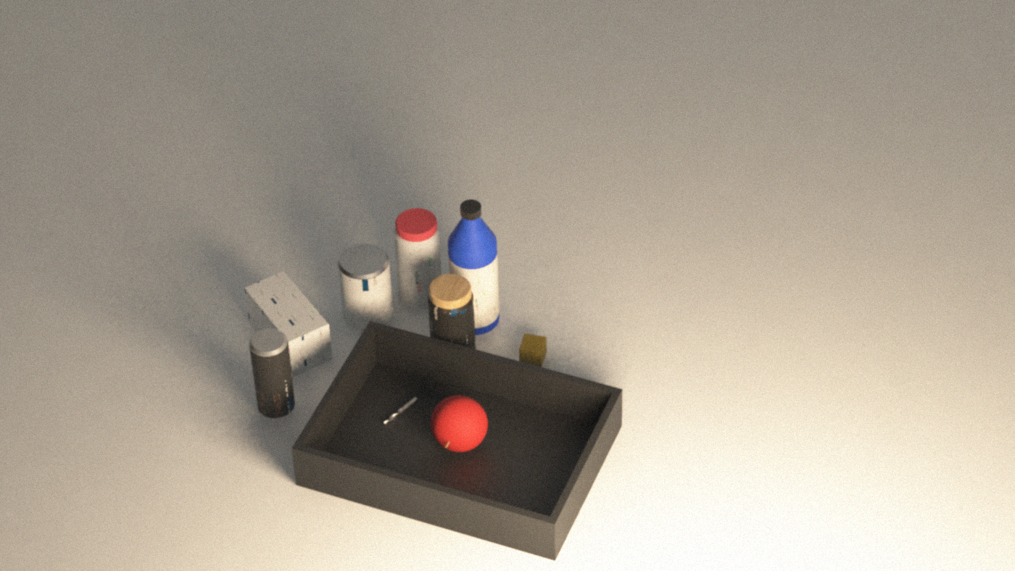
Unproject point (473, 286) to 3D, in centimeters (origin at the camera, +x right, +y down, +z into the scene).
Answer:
(-4.8, 0.2, 356.1)

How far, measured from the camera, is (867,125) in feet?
12.94

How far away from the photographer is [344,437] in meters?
3.49

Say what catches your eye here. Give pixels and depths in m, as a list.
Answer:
- bottle (476, 263): 3.530 m

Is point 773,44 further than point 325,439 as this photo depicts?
Yes

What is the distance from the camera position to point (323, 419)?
3439mm

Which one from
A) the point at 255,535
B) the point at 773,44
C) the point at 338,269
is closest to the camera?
the point at 255,535

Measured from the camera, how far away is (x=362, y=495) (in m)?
3.39

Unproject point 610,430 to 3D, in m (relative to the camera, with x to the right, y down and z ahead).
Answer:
(0.142, 0.198, 3.437)

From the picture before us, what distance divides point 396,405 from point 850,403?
0.64 meters

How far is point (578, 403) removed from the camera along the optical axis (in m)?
3.48

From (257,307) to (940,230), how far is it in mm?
1031

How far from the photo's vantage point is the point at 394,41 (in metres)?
4.12

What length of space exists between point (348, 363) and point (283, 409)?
11.4 cm

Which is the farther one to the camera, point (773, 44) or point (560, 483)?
point (773, 44)

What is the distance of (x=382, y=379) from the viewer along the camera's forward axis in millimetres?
3566

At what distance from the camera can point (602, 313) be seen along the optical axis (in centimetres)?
365.6

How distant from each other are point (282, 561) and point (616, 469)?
18.70 inches
